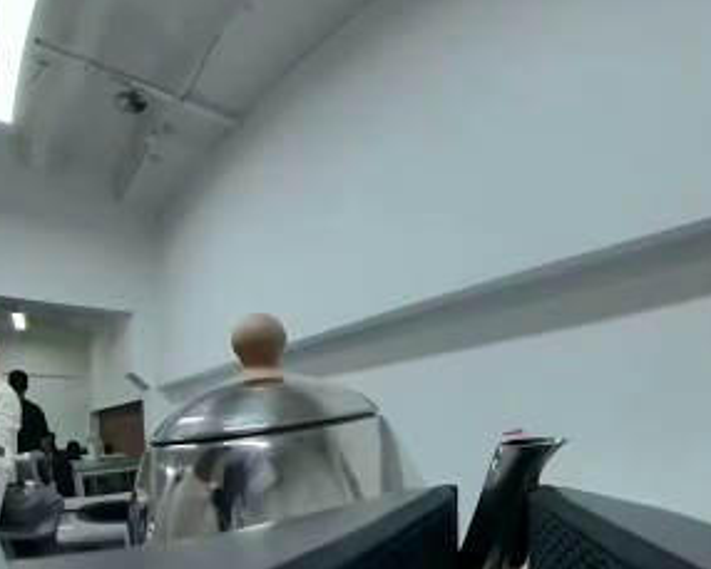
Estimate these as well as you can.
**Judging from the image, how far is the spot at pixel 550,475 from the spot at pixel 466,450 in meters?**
0.296 meters

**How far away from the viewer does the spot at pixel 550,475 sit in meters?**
0.884 meters

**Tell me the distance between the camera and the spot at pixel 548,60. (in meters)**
0.936 meters

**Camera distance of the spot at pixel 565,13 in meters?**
0.915 meters

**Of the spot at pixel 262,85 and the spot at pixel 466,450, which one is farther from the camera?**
The spot at pixel 262,85

